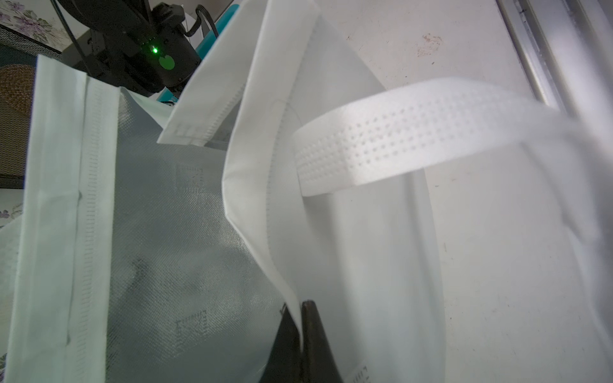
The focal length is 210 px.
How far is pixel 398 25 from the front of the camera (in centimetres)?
31.4

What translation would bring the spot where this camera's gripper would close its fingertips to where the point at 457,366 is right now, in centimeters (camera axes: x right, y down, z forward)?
(18.3, 14.7, 15.9)

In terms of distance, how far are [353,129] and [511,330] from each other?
31.0cm

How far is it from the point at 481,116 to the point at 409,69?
297mm

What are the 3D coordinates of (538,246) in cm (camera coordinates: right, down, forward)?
(24.6, 5.6, 22.3)

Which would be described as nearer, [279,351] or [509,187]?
[279,351]

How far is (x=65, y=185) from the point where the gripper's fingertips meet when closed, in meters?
0.14

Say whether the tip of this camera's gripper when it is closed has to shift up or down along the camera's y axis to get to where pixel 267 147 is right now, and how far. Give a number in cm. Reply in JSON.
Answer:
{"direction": "up", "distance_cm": 6.5}

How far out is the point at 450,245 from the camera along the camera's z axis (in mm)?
264

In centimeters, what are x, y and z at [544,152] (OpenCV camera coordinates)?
(25.4, -3.6, 22.5)

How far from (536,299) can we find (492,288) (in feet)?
0.11

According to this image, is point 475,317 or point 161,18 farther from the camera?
point 475,317

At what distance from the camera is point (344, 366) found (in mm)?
110

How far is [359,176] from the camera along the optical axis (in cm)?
6.9

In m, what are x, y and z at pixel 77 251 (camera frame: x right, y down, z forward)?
(-0.124, 0.032, 0.118)

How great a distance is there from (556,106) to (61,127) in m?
0.41

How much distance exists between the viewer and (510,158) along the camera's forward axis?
0.784ft

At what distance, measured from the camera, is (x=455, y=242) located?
262 mm

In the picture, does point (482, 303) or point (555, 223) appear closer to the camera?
point (555, 223)

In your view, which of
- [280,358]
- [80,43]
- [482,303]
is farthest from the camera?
[482,303]

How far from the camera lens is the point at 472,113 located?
0.197 feet

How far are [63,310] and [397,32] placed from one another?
430mm

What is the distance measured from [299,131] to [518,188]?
0.930 ft

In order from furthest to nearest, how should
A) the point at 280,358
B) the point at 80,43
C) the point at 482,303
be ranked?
the point at 482,303 > the point at 80,43 > the point at 280,358

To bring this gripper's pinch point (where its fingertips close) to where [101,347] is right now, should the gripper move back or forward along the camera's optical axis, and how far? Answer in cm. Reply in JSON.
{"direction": "forward", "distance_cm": 2.5}

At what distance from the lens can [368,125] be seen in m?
0.07

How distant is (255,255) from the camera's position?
0.252 feet
